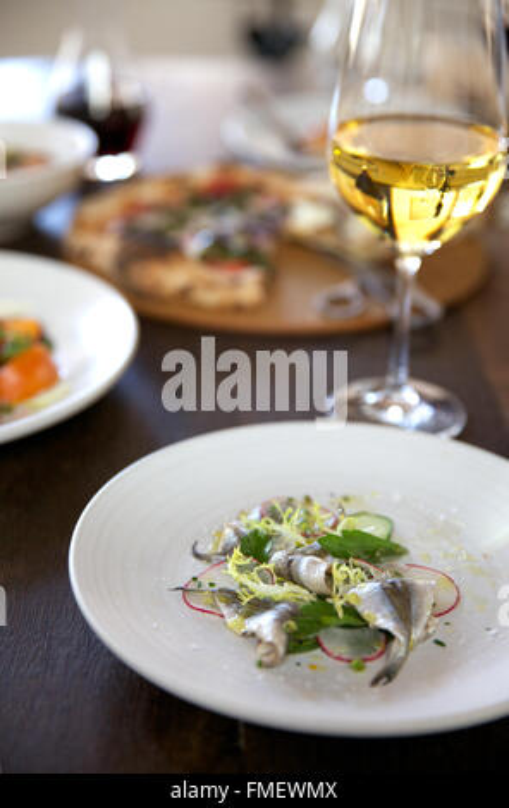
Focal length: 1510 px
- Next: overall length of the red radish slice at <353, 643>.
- 3.4 centimeters.
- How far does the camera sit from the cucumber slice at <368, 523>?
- 85.2 centimeters.
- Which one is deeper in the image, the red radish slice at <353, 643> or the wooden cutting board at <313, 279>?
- The wooden cutting board.
